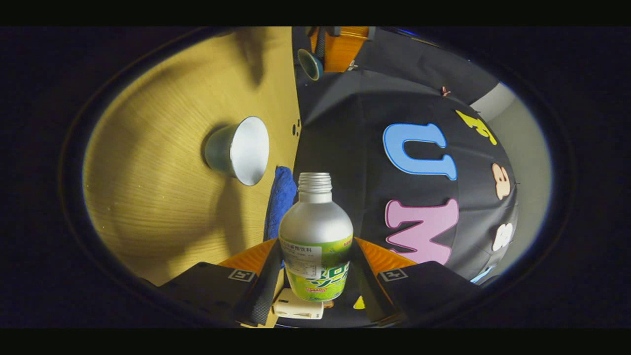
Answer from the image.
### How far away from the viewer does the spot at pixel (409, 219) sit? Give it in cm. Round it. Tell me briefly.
Approximately 45 centimeters.

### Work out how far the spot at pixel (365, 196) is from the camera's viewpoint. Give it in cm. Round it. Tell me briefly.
51 centimeters or so.

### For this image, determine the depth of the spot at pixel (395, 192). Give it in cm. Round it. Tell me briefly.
About 49 centimeters from the camera.

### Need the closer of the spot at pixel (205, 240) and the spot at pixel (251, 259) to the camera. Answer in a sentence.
Pretty sure it's the spot at pixel (251, 259).

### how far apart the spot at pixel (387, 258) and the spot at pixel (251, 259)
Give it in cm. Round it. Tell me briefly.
Roughly 10 centimeters in a straight line.

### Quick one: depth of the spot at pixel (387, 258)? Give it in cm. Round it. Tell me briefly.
9 centimeters from the camera.

